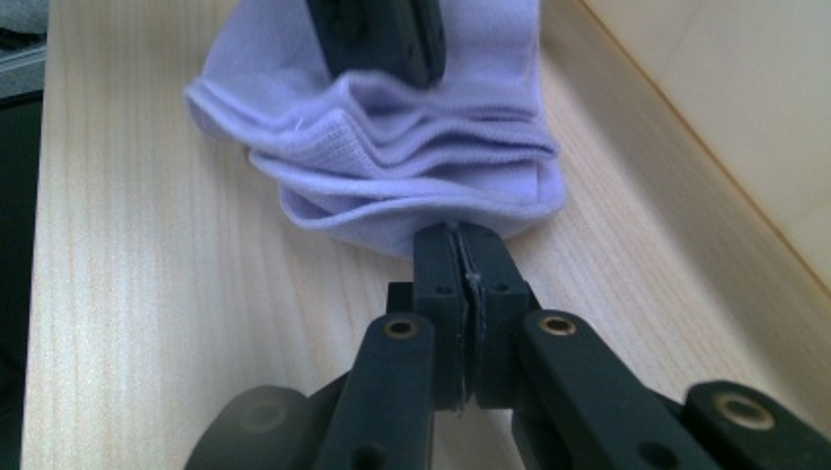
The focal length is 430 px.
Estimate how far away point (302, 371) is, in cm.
10.6
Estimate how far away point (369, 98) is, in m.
0.091
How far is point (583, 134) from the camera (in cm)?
13.5
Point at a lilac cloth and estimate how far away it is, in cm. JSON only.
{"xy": [392, 159], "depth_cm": 9.2}
